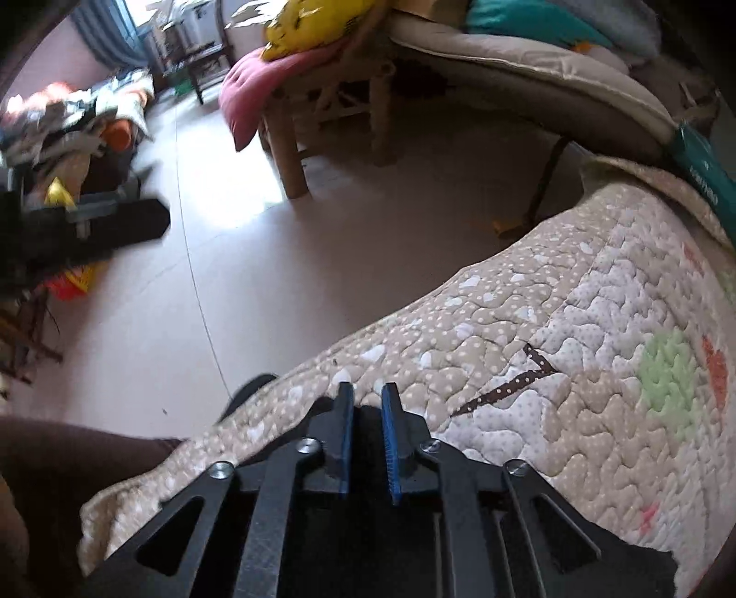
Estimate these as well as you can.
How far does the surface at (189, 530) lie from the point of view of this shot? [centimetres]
4.7 cm
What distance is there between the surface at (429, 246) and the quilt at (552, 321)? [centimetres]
45.6 cm
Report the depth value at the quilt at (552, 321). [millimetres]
142 mm
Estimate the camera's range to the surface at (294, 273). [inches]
22.2 in
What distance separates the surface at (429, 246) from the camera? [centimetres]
57.1 cm
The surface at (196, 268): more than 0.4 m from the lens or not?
yes
